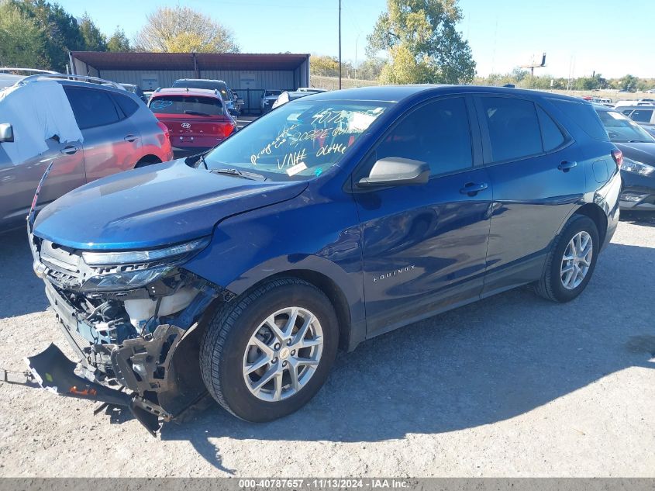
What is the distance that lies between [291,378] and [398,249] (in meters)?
1.02

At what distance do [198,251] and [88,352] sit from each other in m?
0.81

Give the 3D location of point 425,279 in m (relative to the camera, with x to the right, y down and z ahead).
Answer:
(0.66, 0.23, 3.46)

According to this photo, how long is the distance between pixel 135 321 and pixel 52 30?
52.8m

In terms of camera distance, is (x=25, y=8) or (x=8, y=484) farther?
(x=25, y=8)

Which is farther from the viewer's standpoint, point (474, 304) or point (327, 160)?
point (474, 304)

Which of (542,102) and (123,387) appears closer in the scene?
(123,387)

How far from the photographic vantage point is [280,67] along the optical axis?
3706 cm

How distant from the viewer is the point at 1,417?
115 inches

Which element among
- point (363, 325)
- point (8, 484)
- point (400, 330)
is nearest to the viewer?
point (8, 484)

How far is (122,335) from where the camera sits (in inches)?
98.3

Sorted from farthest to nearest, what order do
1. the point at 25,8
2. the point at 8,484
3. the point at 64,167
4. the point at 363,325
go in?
the point at 25,8 > the point at 64,167 > the point at 363,325 > the point at 8,484

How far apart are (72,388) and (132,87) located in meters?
17.9

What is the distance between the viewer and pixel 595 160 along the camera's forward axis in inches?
183

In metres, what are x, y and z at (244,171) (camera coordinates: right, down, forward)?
(-0.55, -0.49, 3.43)

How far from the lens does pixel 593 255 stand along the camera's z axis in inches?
190

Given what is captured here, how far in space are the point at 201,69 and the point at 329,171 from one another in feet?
121

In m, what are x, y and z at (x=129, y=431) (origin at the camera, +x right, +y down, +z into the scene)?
(-1.09, 1.02, 2.83)

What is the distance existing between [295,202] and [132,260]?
3.02 feet

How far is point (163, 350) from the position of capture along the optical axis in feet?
8.17

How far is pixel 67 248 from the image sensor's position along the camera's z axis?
2648mm

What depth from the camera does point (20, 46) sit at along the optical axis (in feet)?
130

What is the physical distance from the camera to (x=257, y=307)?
2664mm
